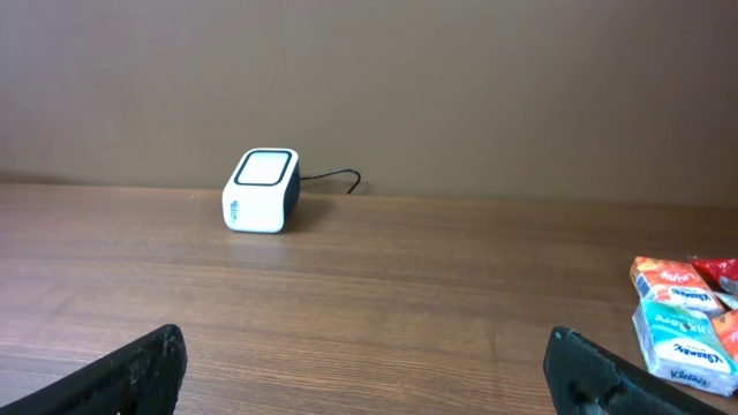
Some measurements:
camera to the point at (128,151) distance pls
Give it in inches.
26.8
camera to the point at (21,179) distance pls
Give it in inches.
29.1
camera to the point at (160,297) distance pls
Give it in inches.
15.8
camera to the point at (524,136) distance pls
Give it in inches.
22.6
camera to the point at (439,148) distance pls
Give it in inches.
23.6
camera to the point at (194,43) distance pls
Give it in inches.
22.7
